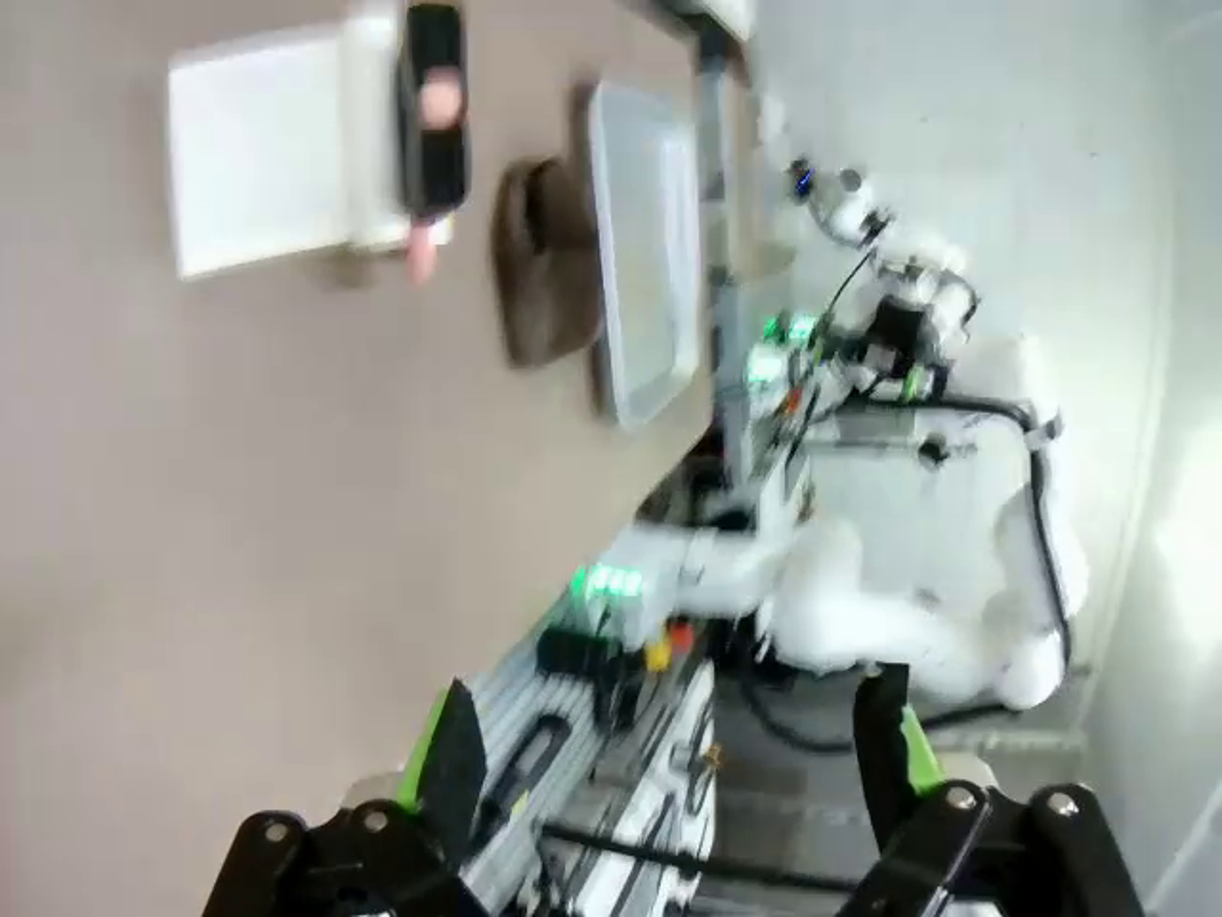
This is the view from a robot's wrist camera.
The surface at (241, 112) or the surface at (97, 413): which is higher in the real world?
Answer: surface at (241, 112)
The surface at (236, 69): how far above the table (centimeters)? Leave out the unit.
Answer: 2.6
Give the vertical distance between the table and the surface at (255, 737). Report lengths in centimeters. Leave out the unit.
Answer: 0.0
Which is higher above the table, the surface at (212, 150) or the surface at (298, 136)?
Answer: surface at (298, 136)
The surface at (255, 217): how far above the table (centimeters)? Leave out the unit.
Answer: 3.1
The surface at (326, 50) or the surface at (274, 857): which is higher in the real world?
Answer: surface at (274, 857)
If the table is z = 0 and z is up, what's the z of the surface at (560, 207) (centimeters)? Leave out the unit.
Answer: 2.7
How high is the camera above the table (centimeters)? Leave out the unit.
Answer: 29.7
